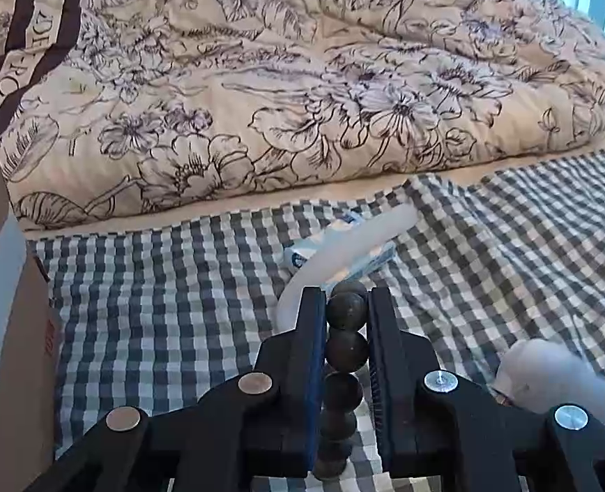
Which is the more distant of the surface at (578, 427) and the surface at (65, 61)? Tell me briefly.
The surface at (65, 61) is farther.
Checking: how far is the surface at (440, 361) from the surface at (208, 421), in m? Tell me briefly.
Straight line: 0.221 m.
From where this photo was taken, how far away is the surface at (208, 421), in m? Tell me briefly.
0.073 m or so.
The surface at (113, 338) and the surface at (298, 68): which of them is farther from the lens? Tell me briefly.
Looks like the surface at (298, 68).
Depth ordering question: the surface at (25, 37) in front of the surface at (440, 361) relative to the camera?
no
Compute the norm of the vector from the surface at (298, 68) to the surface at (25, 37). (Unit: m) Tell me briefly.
My estimate is 0.449 m.
